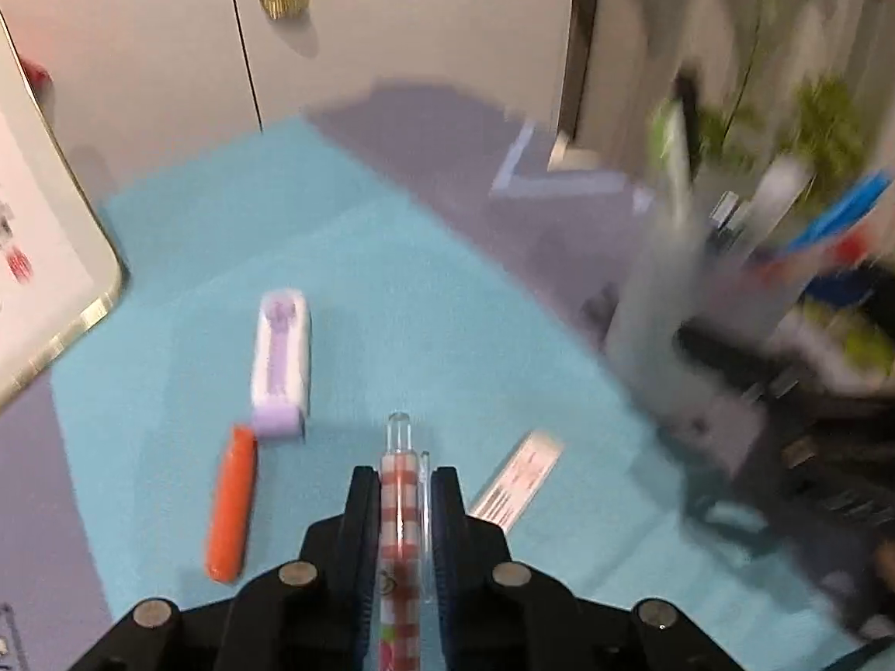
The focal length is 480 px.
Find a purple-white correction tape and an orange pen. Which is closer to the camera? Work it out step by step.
Purple-white correction tape: pixel (280, 365), depth: about 20.3 cm
Orange pen: pixel (237, 478), depth: about 17.7 cm
Comparison: 17.7 < 20.3
Answer: orange pen
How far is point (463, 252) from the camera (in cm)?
26.3
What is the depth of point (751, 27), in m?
0.41
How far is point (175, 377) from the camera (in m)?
0.22
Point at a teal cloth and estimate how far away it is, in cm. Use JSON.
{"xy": [422, 327], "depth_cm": 23.2}
